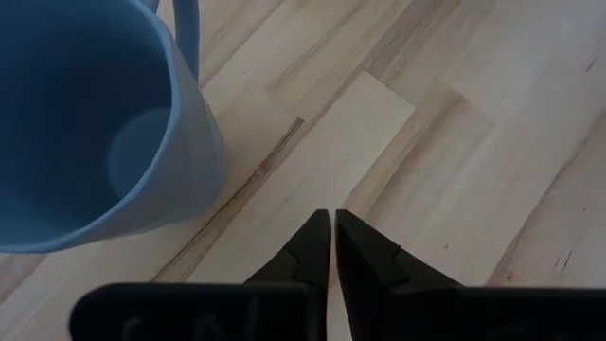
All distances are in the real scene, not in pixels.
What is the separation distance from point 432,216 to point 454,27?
12.6 cm

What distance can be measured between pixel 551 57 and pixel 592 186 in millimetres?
86

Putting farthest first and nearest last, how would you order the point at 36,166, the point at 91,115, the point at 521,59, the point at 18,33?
the point at 521,59
the point at 91,115
the point at 36,166
the point at 18,33

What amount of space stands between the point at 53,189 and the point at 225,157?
8.1 centimetres

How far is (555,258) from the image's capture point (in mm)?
177

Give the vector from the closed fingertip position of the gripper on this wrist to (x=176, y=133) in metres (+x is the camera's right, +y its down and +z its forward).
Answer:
(-0.047, -0.031, -0.022)

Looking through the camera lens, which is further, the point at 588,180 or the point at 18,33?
the point at 588,180

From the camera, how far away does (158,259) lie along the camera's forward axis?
0.172 meters

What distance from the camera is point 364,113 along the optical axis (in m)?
0.190

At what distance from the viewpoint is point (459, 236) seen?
0.583ft

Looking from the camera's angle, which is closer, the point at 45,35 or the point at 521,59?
the point at 45,35

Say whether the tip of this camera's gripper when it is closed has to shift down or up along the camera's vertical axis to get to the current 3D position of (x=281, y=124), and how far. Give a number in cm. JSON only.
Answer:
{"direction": "up", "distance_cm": 4.9}

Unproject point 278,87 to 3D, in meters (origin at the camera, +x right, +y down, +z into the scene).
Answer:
(-0.017, -0.054, 0.192)

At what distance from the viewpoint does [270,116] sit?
7.43 inches

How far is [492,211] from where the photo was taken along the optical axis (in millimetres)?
181

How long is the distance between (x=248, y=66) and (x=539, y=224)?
7.90 inches

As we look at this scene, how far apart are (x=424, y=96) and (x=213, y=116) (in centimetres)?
13.0

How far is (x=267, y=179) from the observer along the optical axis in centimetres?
18.2

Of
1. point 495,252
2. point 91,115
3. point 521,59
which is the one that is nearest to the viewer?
point 91,115

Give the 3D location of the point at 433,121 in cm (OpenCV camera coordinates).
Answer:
(7.9, -3.2, 18.9)

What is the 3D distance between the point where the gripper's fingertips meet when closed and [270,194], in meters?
0.077

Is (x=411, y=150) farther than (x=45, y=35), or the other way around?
(x=411, y=150)

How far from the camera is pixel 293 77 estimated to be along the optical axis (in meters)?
0.193

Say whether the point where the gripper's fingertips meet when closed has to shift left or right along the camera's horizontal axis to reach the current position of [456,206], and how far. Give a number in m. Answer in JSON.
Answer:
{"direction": "right", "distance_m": 0.080}

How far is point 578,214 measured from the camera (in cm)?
18.1

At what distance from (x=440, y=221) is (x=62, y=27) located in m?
0.199

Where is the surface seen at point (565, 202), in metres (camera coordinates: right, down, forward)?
(0.157, 0.017, 0.182)
